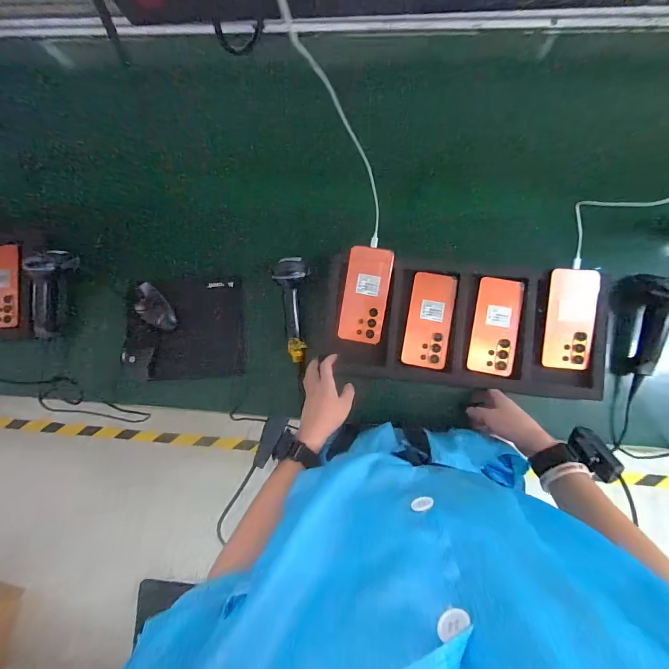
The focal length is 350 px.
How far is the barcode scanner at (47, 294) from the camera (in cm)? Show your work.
Edges: (46, 250), (60, 334)
Actual span ≈ 16.6 cm
Apparent span = √((60 − 46)² + (334 − 250)²) = 85 px
Distance from the camera = focal length × actual span / apparent span = 350 × 16.6 / 85 = 68.4 cm
